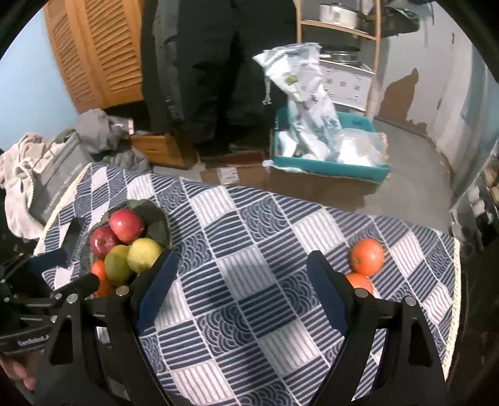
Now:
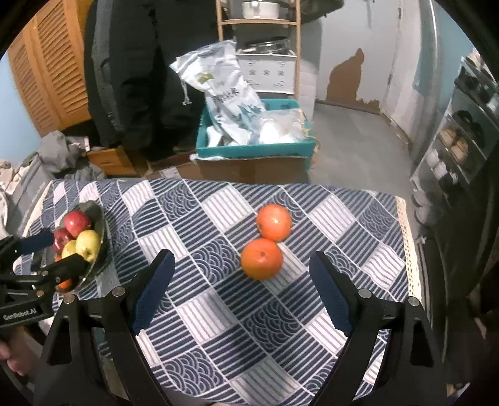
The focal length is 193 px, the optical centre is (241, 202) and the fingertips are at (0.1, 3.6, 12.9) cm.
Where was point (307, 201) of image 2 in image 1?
[391, 236]
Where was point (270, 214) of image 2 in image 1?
[369, 249]
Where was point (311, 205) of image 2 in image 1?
[393, 239]
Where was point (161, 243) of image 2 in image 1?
[244, 267]
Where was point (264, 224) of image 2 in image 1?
[362, 259]
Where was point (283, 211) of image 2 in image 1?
[379, 247]
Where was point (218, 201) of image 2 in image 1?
[311, 226]
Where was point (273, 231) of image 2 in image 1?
[369, 266]
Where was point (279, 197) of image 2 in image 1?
[369, 229]
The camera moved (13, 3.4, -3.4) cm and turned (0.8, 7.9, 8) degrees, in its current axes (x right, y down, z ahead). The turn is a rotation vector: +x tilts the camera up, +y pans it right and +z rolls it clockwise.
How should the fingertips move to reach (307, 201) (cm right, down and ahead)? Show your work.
Match in image 1: (391, 236)
Lens distortion: too large to triangulate
Estimated depth ≈ 36.3 cm
Right of the camera ≈ 13.1 cm
Down from the camera ≈ -0.1 cm
Offset = (right, down, depth) - fingertips = (13.1, -0.1, 36.3) - (0.1, 3.6, 12.9) = (13.0, -3.7, 23.4) cm
If I closed now, would that point be between the fingertips? no
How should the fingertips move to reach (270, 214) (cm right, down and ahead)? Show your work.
Match in image 1: (369, 249)
Lens distortion: too large to triangulate
Estimated depth ≈ 30.8 cm
Right of the camera = (x - centre x) × depth / focal length = (270 - 241) × 30.8 / 193 = 4.6 cm
Down from the camera = (y - centre y) × depth / focal length = (214 - 202) × 30.8 / 193 = 1.9 cm
Offset = (right, down, depth) - fingertips = (4.6, 1.9, 30.8) - (0.1, 3.6, 12.9) = (4.5, -1.7, 17.9) cm
If I closed now, would that point be between the fingertips? no
